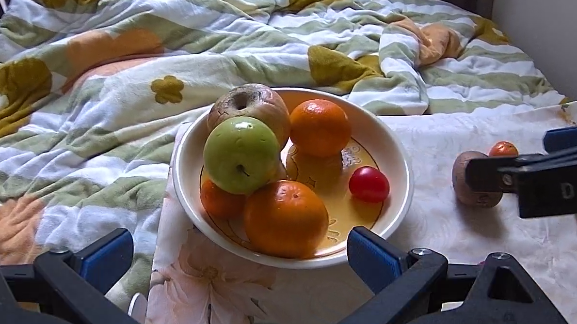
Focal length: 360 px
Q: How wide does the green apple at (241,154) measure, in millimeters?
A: 51mm.
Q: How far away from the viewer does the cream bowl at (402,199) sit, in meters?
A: 0.254m.
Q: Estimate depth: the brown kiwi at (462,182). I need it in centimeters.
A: 27.1cm.
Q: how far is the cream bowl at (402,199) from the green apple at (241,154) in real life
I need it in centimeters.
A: 13.0cm.
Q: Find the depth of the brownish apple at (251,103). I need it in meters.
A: 0.289m.
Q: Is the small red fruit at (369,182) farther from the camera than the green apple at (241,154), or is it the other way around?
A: The small red fruit.
